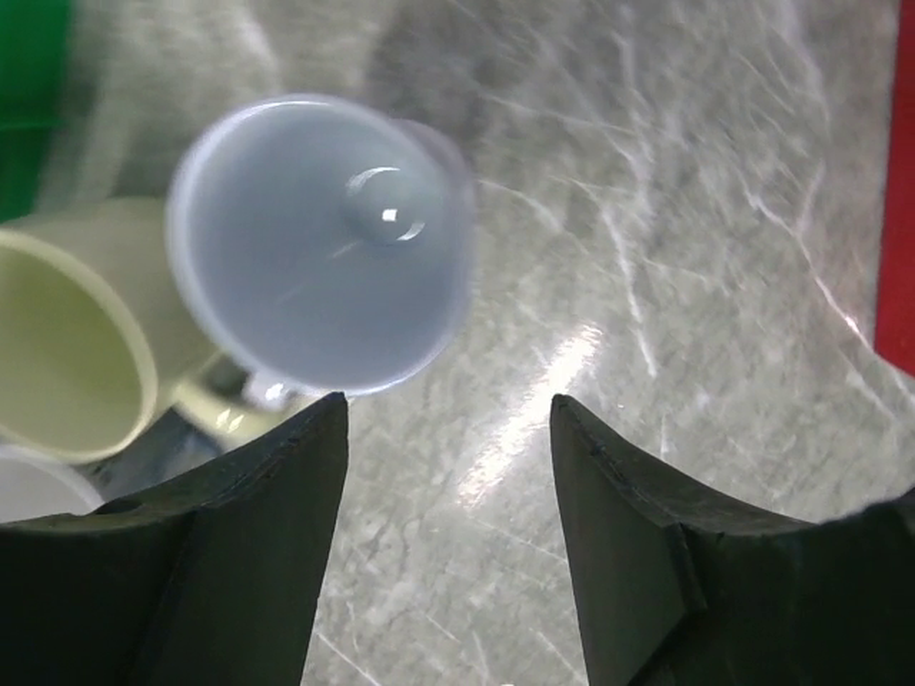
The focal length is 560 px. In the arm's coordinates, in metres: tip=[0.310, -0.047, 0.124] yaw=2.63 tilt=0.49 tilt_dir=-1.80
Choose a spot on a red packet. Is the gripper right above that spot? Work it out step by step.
Red packet: pixel (894, 342)
Spot straight below the gripper: (496, 281)
Gap right in the picture: about 0.168 m
Gap up in the picture: about -0.018 m
Picture right, in the arm's axes = (cos(yaw), sin(yaw)) = (cos(2.63), sin(2.63)) = (-0.872, 0.490)
Picture up, in the arm's axes = (-sin(yaw), cos(yaw)) = (-0.490, -0.872)
Move = gap right * picture right + gap up * picture up = 0.168 * (-0.872, 0.490) + (-0.018) * (-0.490, -0.872) = (-0.138, 0.098) m
New position = tip + move = (0.310, -0.047) + (-0.138, 0.098) = (0.172, 0.051) m
Length of the move = sqrt((-0.138)^2 + 0.098^2) = 0.169 m
Lined up (within 0.02 m)? 0.169 >= 0.02, so no
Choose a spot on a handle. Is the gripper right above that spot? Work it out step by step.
Handle: pixel (233, 422)
Spot straight below the gripper: (496, 281)
Gap right in the picture: about -0.087 m
Gap up in the picture: about -0.031 m
Picture right, in the arm's axes = (cos(yaw), sin(yaw)) = (cos(2.63), sin(2.63)) = (-0.872, 0.490)
Picture up, in the arm's axes = (-sin(yaw), cos(yaw)) = (-0.490, -0.872)
Move = gap right * picture right + gap up * picture up = -0.087 * (-0.872, 0.490) + (-0.031) * (-0.490, -0.872) = (0.091, -0.016) m
New position = tip + move = (0.310, -0.047) + (0.091, -0.016) = (0.401, -0.063) m
Length of the move = sqrt(0.091^2 + (-0.016)^2) = 0.092 m
Lined up (within 0.02 m)? 0.092 >= 0.02, so no
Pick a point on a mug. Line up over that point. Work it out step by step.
Mug: pixel (103, 349)
Spot straight below the gripper: (496, 281)
Gap right in the picture: about -0.175 m
Gap up in the picture: about -0.027 m
Picture right, in the arm's axes = (cos(yaw), sin(yaw)) = (cos(2.63), sin(2.63)) = (-0.872, 0.490)
Picture up, in the arm's axes = (-sin(yaw), cos(yaw)) = (-0.490, -0.872)
Move = gap right * picture right + gap up * picture up = -0.175 * (-0.872, 0.490) + (-0.027) * (-0.490, -0.872) = (0.166, -0.062) m
New position = tip + move = (0.310, -0.047) + (0.166, -0.062) = (0.476, -0.109) m
Length of the move = sqrt(0.166^2 + (-0.062)^2) = 0.177 m
Lined up before the move (within 0.02 m)? 0.177 >= 0.02, so no
